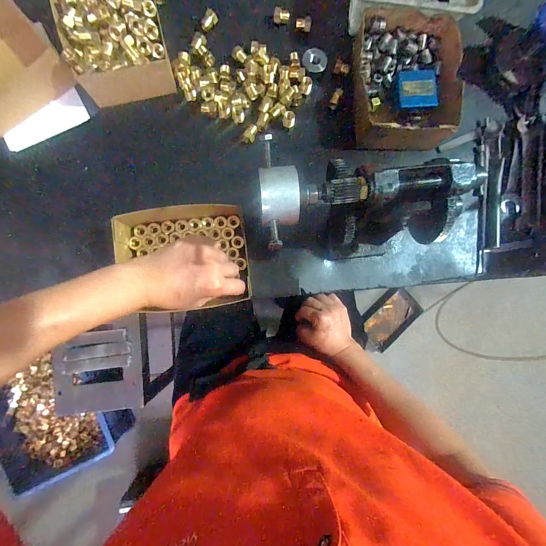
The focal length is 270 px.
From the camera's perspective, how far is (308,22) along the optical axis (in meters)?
0.414

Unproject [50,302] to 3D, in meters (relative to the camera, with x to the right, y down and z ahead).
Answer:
(-0.190, 0.026, 0.234)

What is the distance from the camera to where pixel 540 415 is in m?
0.701

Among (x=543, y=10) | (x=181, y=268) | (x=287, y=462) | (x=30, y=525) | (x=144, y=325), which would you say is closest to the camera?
(x=287, y=462)

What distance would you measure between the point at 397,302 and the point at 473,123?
691 millimetres

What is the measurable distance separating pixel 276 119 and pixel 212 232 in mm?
188

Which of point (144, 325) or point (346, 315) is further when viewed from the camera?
point (144, 325)

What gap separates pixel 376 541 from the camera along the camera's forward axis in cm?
16.8

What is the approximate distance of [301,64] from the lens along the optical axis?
0.407 m

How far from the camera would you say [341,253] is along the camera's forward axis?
1.308ft

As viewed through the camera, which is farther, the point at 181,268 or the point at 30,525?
the point at 30,525

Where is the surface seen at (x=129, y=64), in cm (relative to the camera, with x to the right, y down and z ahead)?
(-17.9, -25.8, 35.0)

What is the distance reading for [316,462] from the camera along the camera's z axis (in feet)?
0.756

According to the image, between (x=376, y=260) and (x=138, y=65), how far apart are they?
405mm

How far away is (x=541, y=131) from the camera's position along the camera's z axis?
0.422m

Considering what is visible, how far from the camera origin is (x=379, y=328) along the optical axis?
1006 mm

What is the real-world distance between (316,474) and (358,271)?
0.262 metres

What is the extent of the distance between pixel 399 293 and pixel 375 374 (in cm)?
65.6

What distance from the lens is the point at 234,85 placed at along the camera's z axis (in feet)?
1.291

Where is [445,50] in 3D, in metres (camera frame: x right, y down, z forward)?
(0.237, -0.305, 0.388)

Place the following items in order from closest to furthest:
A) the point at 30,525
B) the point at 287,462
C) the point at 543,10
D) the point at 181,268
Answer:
the point at 287,462
the point at 181,268
the point at 543,10
the point at 30,525

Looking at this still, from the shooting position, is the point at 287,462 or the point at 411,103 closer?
the point at 287,462

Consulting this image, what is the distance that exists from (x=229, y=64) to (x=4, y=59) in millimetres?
306
